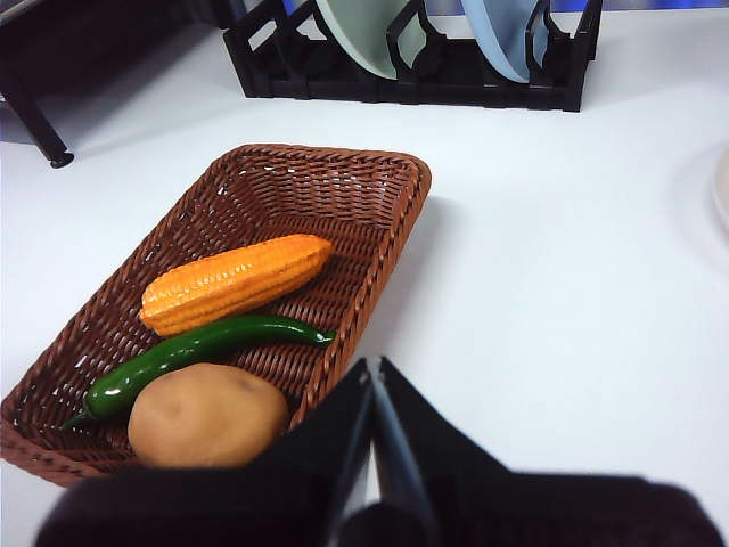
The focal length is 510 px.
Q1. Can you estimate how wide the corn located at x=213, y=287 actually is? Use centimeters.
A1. 4.4

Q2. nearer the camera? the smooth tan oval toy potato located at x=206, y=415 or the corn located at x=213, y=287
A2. smooth tan oval toy potato

